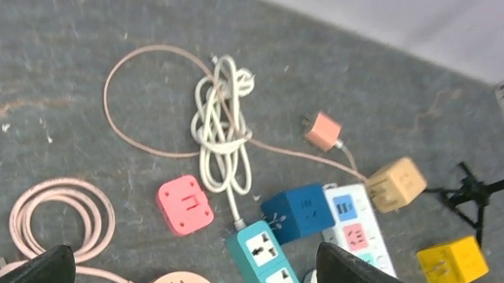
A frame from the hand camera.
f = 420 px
In which direction, rightward or leftward from the camera, would a sideways sweep of the pink socket at 182,200 bring it into contact with the blue cube socket at 297,209? -> rightward
The arm must reach the teal power strip at 254,248, starting from the white power strip at 354,233; which direction across the image is that, right or left? -> left
If a crop box centered on the blue cube socket at 297,209 were slid until it was centered on the pink socket at 182,200, would it slide left or right? -> left
Would a hand coming straight in from the left edge of the frame pass the white power strip at 354,233's horizontal position before reaching the teal power strip at 254,248's? -> no
